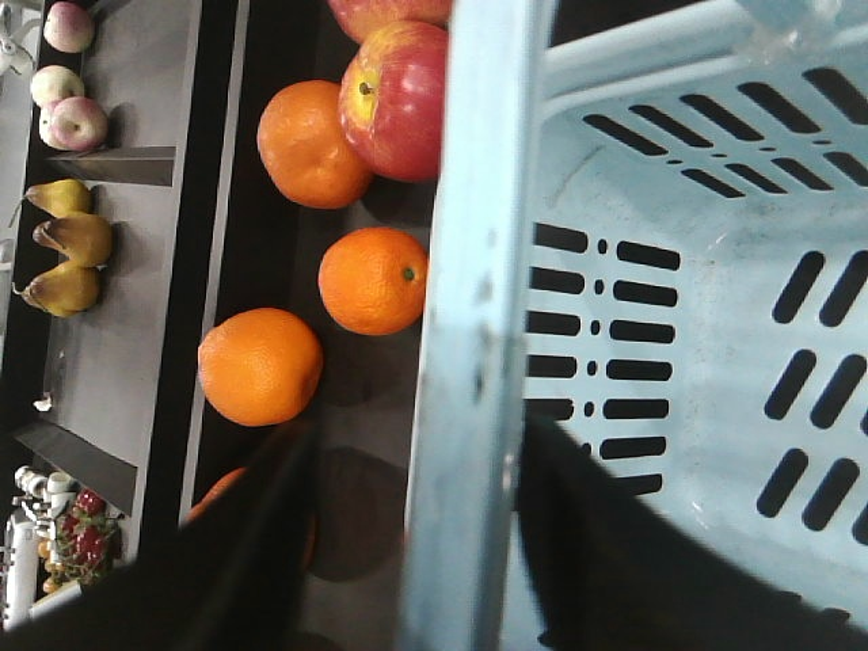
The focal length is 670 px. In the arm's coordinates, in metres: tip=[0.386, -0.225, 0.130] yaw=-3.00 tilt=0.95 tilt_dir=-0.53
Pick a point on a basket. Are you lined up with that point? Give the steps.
Basket: pixel (648, 243)
Spot straight below the gripper: (421, 465)
Error right in the image: about -0.047 m (measured parallel to the ground, though from here the point appears right of the landing spot)
Error up in the image: about 0.079 m
Image right, in the arm's axes = (cos(yaw), sin(yaw)) = (cos(-3.00), sin(-3.00)) = (-0.990, -0.141)
Image up, in the arm's axes = (-sin(yaw), cos(yaw)) = (0.141, -0.990)
Move = error right * image right + error up * image up = -0.047 * (-0.990, -0.141) + 0.079 * (0.141, -0.990) = (0.058, -0.072) m
New position = tip + move = (0.386, -0.225) + (0.058, -0.072) = (0.444, -0.297) m
Distance to move = sqrt(0.058^2 + (-0.072)^2) = 0.092 m
Lined up (within 0.02 m)? 0.092 >= 0.02, so no
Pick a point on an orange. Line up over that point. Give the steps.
Orange: pixel (312, 163)
Spot straight below the gripper: (421, 465)
Error right in the image: about -0.286 m
Error up in the image: about 0.174 m
Image right, in the arm's axes = (cos(yaw), sin(yaw)) = (cos(-3.00), sin(-3.00)) = (-0.990, -0.141)
Image up, in the arm's axes = (-sin(yaw), cos(yaw)) = (0.141, -0.990)
Move = error right * image right + error up * image up = -0.286 * (-0.990, -0.141) + 0.174 * (0.141, -0.990) = (0.308, -0.132) m
New position = tip + move = (0.386, -0.225) + (0.308, -0.132) = (0.694, -0.357) m
Distance to move = sqrt(0.308^2 + (-0.132)^2) = 0.335 m
Lined up before the move (within 0.02 m)? 0.335 >= 0.02, so no
